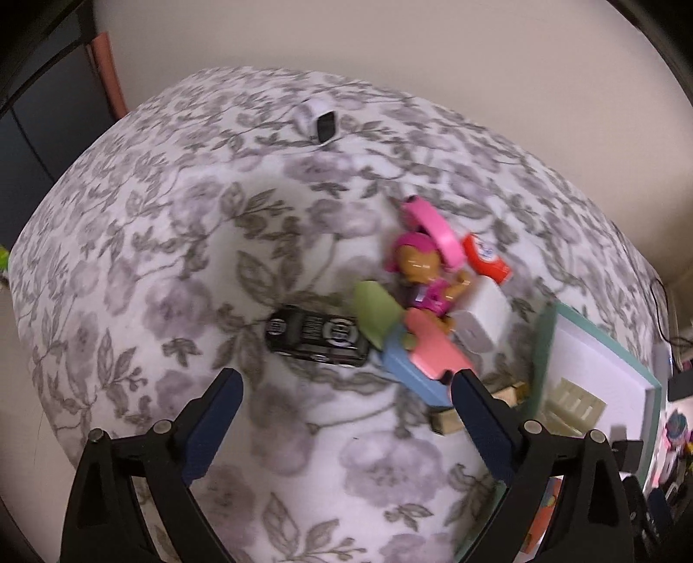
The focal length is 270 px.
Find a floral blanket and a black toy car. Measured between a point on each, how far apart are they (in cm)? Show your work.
Floral blanket: pixel (203, 214), depth: about 22.5 cm
Black toy car: pixel (299, 333), depth: about 16.4 cm
Offset in the image plane: about 15.2 cm
Depth offset = 22.5 - 16.4 = 6.1 cm
Distance = sqrt(offset in the image plane^2 + depth offset^2) = sqrt(15.2^2 + 6.1^2) = 16.4 cm
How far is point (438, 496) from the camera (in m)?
0.144
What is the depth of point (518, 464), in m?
0.055
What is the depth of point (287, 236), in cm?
21.9
